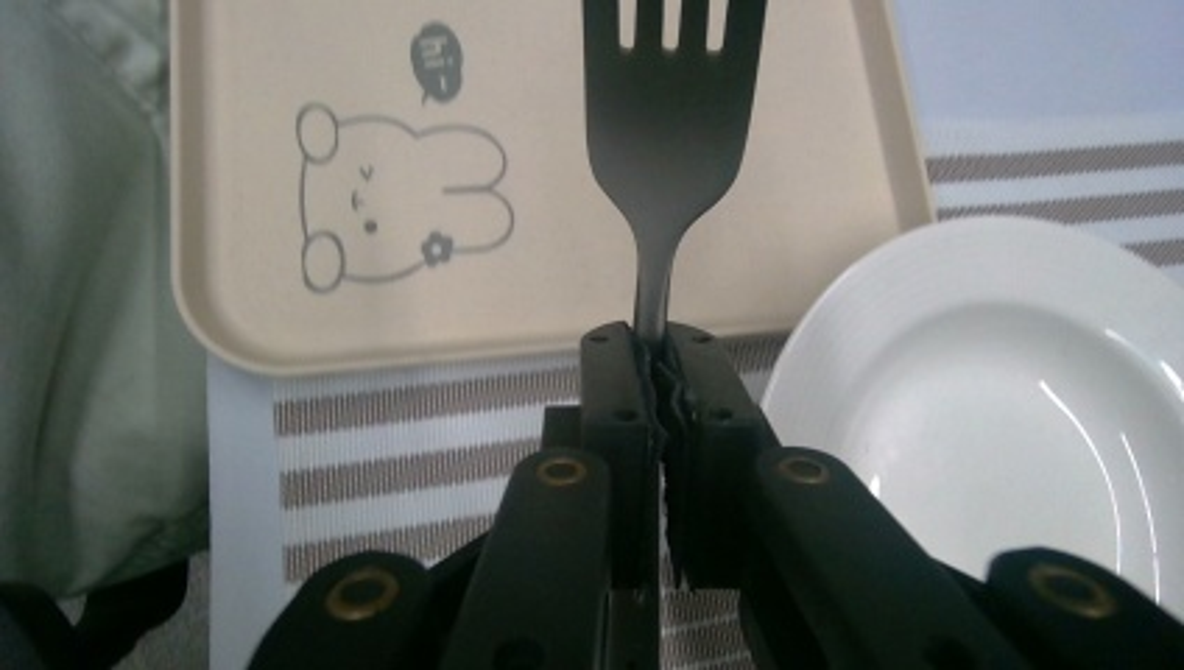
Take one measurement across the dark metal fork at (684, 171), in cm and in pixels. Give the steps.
Real span ≈ 2.3 cm
Opposite edges: (593, 171), (738, 171)
Span in pixels = 738 - 593 = 145 px
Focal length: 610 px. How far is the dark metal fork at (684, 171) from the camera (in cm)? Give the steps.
Depth = focal length · real span / span in pixels = 610 · 2.3 / 145 = 9.7 cm
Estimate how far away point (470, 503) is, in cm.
20.0
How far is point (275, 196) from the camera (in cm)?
20.6
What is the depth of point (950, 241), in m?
0.21
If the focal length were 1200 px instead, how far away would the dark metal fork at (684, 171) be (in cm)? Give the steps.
Depth = focal length · real span / span in pixels = 1200 · 2.3 / 145 = 19.0 cm
